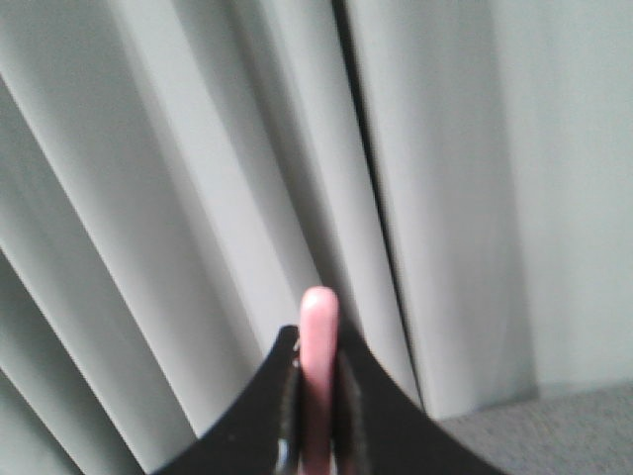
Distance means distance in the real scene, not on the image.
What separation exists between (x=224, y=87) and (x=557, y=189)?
28.5 centimetres

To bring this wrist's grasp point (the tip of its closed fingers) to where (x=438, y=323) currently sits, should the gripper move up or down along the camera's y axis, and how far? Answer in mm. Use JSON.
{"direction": "down", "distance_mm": 56}

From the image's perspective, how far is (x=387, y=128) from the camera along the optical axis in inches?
14.42

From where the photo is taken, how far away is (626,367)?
455 millimetres

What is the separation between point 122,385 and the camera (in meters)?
0.511

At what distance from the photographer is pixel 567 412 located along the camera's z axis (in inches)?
17.18

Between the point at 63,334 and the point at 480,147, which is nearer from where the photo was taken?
the point at 480,147

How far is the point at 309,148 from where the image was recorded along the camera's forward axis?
0.392 m

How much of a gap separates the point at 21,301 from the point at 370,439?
1.702ft

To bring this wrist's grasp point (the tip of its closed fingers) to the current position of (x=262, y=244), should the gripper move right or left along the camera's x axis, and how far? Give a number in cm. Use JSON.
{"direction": "left", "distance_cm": 4.6}

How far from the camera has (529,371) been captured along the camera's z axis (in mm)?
494

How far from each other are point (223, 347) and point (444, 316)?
0.734 feet

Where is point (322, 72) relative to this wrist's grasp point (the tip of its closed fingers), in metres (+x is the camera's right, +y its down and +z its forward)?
(0.004, -0.143, 0.238)

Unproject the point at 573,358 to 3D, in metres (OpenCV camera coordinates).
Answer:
(0.251, 0.128, 0.476)

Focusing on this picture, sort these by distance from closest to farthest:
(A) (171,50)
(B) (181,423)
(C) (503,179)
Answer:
(A) (171,50)
(C) (503,179)
(B) (181,423)

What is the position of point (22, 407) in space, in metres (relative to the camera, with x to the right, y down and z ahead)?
(-0.313, 0.195, 0.528)

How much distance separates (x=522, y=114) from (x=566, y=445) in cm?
27.6

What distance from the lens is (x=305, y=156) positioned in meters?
0.401

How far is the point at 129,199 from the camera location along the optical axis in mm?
418

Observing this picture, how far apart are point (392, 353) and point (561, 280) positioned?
168 millimetres

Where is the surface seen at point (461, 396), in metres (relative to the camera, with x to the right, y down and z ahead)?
(0.142, 0.164, 0.471)

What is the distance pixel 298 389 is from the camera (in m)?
0.082

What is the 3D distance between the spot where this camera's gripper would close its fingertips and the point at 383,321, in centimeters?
33.0

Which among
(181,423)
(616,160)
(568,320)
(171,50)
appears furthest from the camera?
(181,423)

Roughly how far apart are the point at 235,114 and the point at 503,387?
366 mm

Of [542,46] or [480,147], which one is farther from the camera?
[480,147]

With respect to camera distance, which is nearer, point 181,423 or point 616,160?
point 616,160
